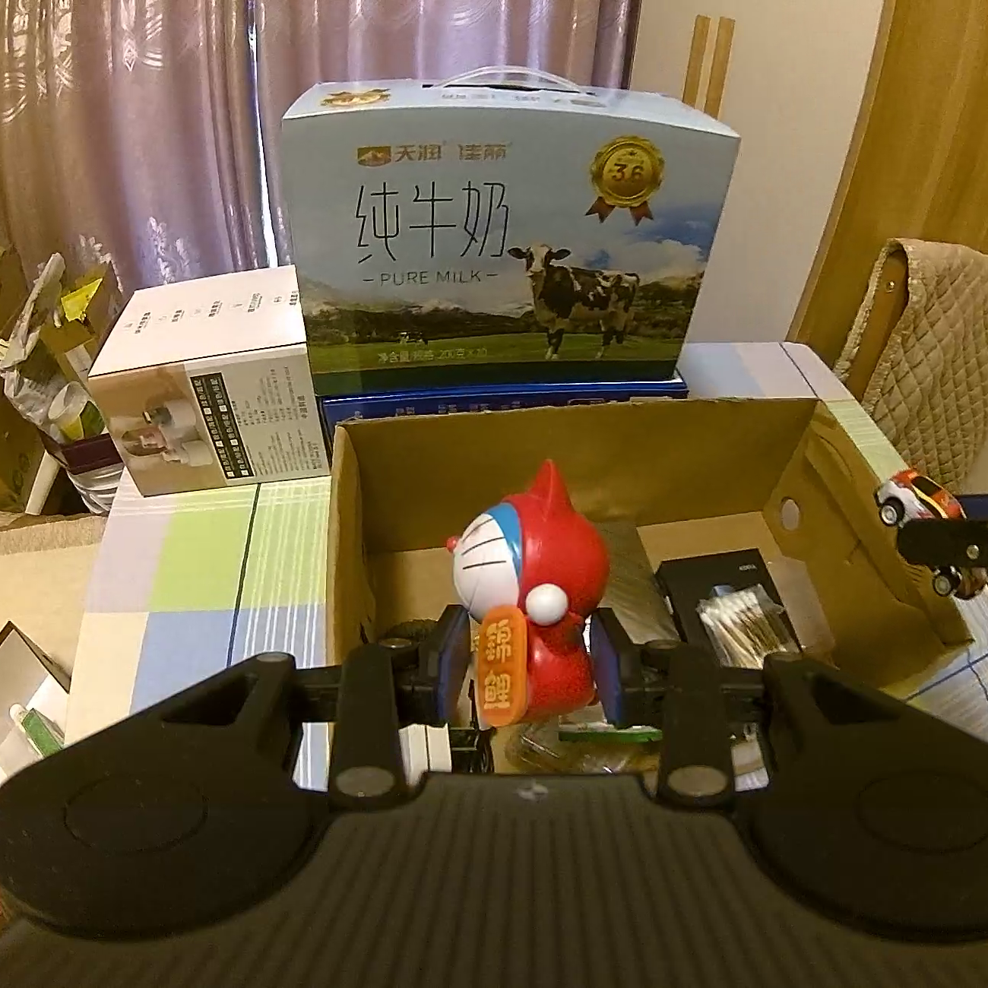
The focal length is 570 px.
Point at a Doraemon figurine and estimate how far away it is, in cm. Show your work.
Pixel: (529, 553)
Edges: (502, 501), (587, 703)
Size in the image = √((587 - 502)² + (703 - 501)²) = 219 px
Real size ≈ 5.9 cm
Depth = focal length · real size / size in the image = 570 · 5.9 / 219 = 15.4 cm
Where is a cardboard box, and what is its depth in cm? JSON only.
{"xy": [410, 187], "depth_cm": 28.8}
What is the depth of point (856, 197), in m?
0.530
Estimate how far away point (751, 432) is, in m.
0.387
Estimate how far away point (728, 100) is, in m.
0.707
